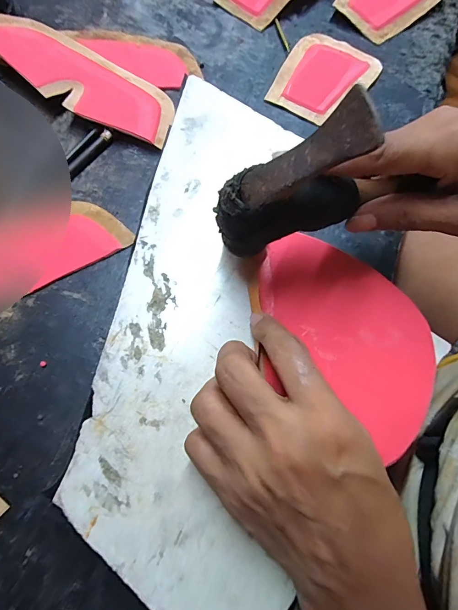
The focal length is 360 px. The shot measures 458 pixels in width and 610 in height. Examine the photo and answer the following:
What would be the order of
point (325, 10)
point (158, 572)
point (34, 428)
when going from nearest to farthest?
point (158, 572)
point (34, 428)
point (325, 10)

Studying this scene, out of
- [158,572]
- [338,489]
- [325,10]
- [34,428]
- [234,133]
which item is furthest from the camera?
[325,10]

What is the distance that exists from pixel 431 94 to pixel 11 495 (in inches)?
18.06

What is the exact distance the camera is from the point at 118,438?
21.1 centimetres

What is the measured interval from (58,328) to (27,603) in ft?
0.526

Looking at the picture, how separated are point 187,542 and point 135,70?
37.5 cm

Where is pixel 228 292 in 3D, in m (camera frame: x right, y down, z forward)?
(-0.001, -0.009, 0.241)

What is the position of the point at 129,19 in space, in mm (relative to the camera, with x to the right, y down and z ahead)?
(-102, -290, 348)

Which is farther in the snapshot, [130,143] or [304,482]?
[130,143]

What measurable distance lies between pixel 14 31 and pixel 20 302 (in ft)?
0.802

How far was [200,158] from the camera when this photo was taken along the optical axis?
27.3 cm

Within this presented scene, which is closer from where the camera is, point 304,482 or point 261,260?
point 304,482

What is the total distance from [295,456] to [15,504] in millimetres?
179

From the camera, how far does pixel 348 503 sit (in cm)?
15.6

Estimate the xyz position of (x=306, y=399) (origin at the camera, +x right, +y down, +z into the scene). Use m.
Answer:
(0.035, 0.043, 0.166)

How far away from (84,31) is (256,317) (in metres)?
0.340

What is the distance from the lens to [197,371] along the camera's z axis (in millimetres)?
224

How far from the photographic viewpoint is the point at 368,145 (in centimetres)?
13.8

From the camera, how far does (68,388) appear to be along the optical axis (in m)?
0.239

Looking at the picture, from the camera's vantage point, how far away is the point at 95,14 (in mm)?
349

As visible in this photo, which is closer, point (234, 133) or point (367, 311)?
point (367, 311)

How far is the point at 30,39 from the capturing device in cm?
30.2

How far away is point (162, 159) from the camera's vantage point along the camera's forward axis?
0.270 meters
